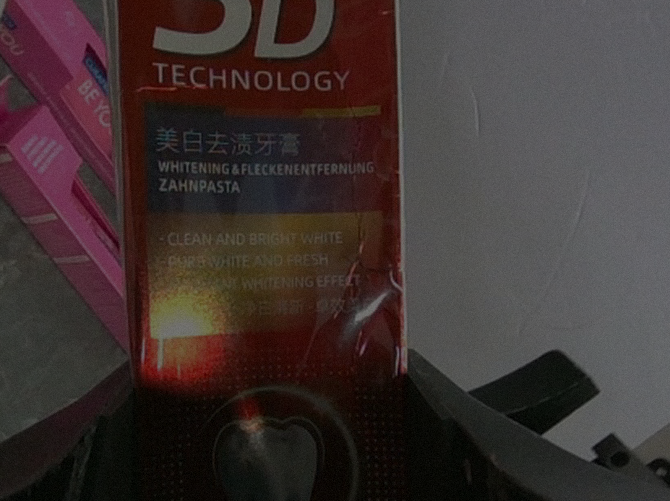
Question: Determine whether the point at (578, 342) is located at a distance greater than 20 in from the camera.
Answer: yes

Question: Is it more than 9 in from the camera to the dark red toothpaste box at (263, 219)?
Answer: no

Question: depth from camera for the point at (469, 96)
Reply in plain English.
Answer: 28.9 in or so.

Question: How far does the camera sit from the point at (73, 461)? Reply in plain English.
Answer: Close to 3.2 in.

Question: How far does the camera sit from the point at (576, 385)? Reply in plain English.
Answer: Close to 8.4 in.

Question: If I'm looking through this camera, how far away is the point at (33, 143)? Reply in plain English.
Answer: 12.1 in.

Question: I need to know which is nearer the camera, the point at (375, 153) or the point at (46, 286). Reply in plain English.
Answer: Closer: the point at (375, 153)

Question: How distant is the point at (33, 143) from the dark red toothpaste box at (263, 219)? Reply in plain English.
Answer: They're about 9.5 in apart.

